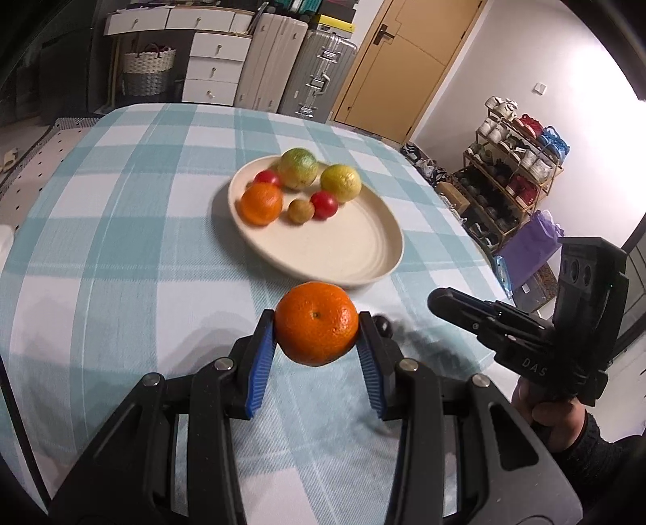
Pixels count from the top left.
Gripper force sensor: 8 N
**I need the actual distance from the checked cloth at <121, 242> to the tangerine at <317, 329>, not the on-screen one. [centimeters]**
Approx. 19.1 cm

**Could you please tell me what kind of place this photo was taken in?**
A room inside a home

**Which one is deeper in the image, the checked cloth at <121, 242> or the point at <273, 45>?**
The point at <273, 45>

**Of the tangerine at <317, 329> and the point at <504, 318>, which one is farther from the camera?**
The point at <504, 318>

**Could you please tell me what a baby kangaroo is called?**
A joey

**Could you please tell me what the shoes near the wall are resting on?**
The shoes are on a rack with several shelves.

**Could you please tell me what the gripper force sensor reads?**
The gripper force sensor reads 8 N.

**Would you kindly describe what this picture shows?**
A black gripper holds an orange fruit above a table with a checked cloth and a plate of small fruits, while a hand holds another black device on the right.

